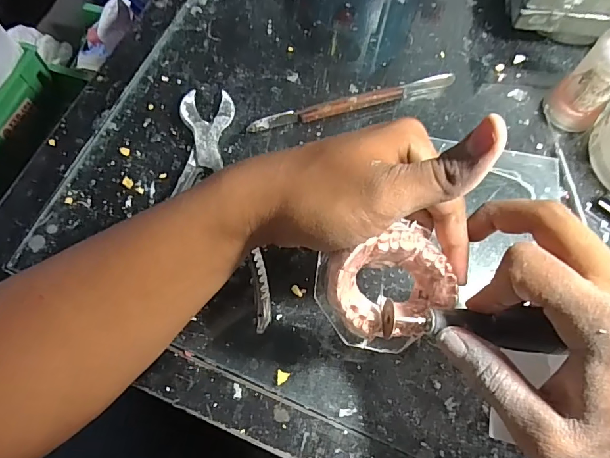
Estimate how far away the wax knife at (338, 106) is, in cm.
34.7
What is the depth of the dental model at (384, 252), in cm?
24.6
